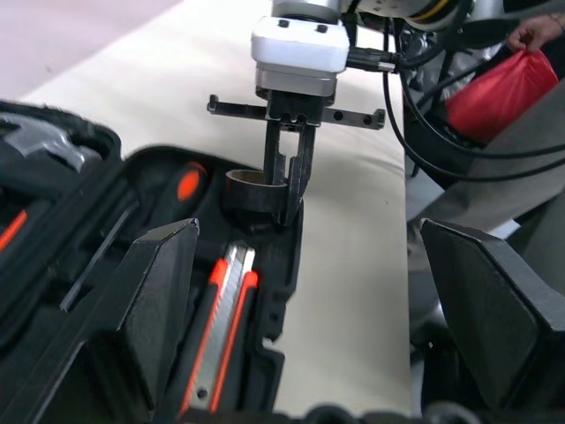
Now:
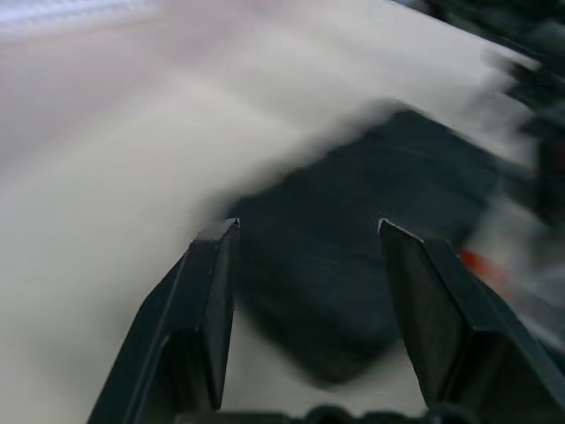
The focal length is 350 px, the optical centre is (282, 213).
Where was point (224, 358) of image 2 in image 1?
on the gripper
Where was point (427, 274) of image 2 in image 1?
on the gripper
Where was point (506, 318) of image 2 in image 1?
on the gripper
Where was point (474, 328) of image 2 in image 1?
on the gripper
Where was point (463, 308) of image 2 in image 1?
on the gripper
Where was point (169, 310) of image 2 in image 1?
on the gripper
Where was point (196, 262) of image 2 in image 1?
on the gripper
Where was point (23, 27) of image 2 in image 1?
out of view
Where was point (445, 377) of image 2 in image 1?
on the gripper
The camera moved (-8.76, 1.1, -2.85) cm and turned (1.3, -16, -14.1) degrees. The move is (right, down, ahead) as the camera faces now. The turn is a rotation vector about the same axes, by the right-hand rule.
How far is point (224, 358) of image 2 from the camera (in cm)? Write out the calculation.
In image 1: it moves with the camera, so can't triangulate
Depth by eye ≈ 7.5 cm
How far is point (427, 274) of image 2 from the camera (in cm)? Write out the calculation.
In image 1: it moves with the camera, so can't triangulate
Depth by eye ≈ 7.2 cm
